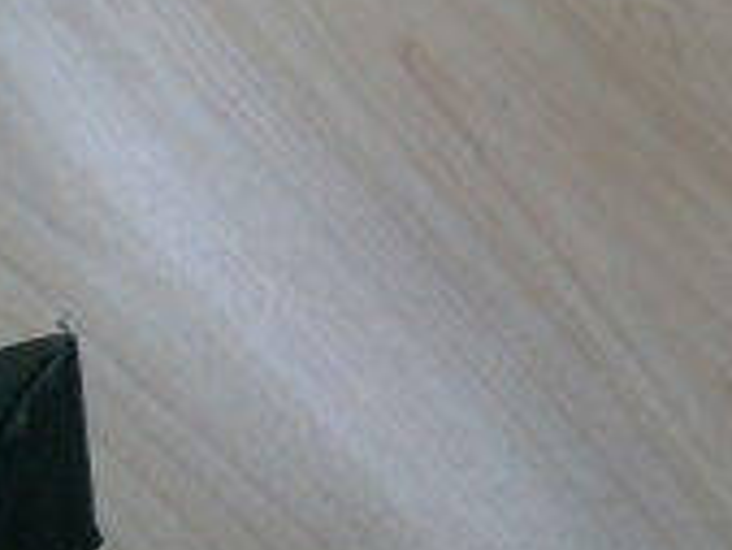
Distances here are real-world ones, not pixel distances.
The distance of the spot at <331, 45> from the spot at <179, 456> is about 10.6 centimeters.
The distance of the spot at <49, 80> from the spot at <201, 313> is about 6.5 centimeters.
The distance of the spot at <348, 530> from the spot at <205, 348> is about 5.2 centimeters.
